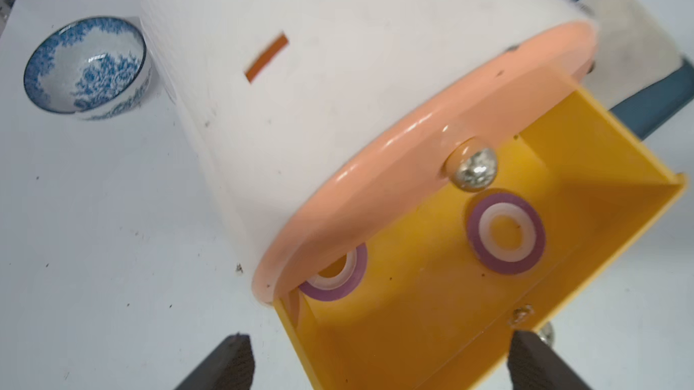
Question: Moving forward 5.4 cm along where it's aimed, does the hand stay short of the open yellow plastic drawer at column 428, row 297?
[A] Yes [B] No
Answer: [A] Yes

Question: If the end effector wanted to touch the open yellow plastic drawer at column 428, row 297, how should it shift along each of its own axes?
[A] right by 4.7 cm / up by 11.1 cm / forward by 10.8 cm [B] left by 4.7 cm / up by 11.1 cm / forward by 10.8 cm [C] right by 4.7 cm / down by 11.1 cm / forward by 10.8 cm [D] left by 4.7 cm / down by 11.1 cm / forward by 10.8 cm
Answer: [C] right by 4.7 cm / down by 11.1 cm / forward by 10.8 cm

